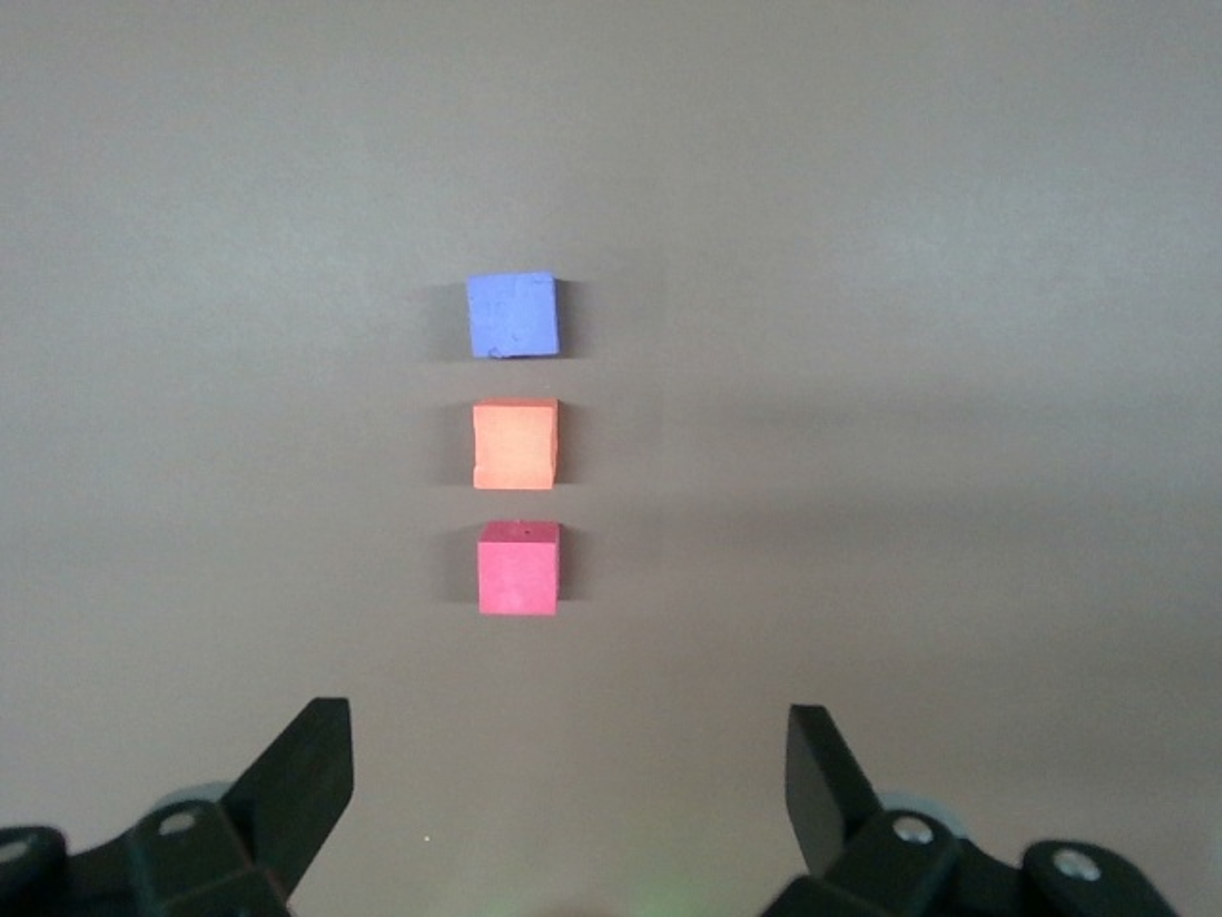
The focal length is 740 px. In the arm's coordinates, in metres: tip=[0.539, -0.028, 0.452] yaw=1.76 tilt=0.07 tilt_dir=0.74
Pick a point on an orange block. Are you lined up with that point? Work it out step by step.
Orange block: at (518, 442)
Spot straight below the gripper: (585, 461)
Gap right in the picture ≈ -0.050 m
Gap up in the picture ≈ 0.024 m
Picture right, in the arm's axes = (cos(yaw), sin(yaw)) = (cos(1.76), sin(1.76)) = (-0.188, 0.982)
Picture up, in the arm's axes = (-sin(yaw), cos(yaw)) = (-0.982, -0.188)
Move = gap right × picture right + gap up × picture up = -0.050 × (-0.188, 0.982) + 0.024 × (-0.982, -0.188) = (-0.014, -0.054) m
Target = tip + move = (0.539, -0.028) + (-0.014, -0.054) = (0.525, -0.082) m
Length of the move = √((-0.014)² + (-0.054)²) = 0.056 m
Lined up (within 0.02 m)? 0.056 ≥ 0.02, so no
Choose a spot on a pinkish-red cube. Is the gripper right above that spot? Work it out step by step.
Pinkish-red cube: at (522, 570)
Spot straight below the gripper: (585, 461)
Gap right in the picture ≈ -0.051 m
Gap up in the picture ≈ -0.076 m
Picture right, in the arm's axes = (cos(yaw), sin(yaw)) = (cos(1.76), sin(1.76)) = (-0.188, 0.982)
Picture up, in the arm's axes = (-sin(yaw), cos(yaw)) = (-0.982, -0.188)
Move = gap right × picture right + gap up × picture up = -0.051 × (-0.188, 0.982) + (-0.076) × (-0.982, -0.188) = (0.084, -0.036) m
Target = tip + move = (0.539, -0.028) + (0.084, -0.036) = (0.623, -0.064) m
Length of the move = √(0.084² + (-0.036)²) = 0.091 m
Lined up (within 0.02 m)? 0.091 ≥ 0.02, so no
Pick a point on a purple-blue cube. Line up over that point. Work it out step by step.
Purple-blue cube: at (514, 316)
Spot straight below the gripper: (585, 461)
Gap right in the picture ≈ -0.048 m
Gap up in the picture ≈ 0.116 m
Picture right, in the arm's axes = (cos(yaw), sin(yaw)) = (cos(1.76), sin(1.76)) = (-0.188, 0.982)
Picture up, in the arm's axes = (-sin(yaw), cos(yaw)) = (-0.982, -0.188)
Move = gap right × picture right + gap up × picture up = -0.048 × (-0.188, 0.982) + 0.116 × (-0.982, -0.188) = (-0.105, -0.069) m
Target = tip + move = (0.539, -0.028) + (-0.105, -0.069) = (0.434, -0.097) m
Length of the move = √((-0.105)² + (-0.069)²) = 0.126 m
Already lined up (within 0.02 m)? 0.126 ≥ 0.02, so no
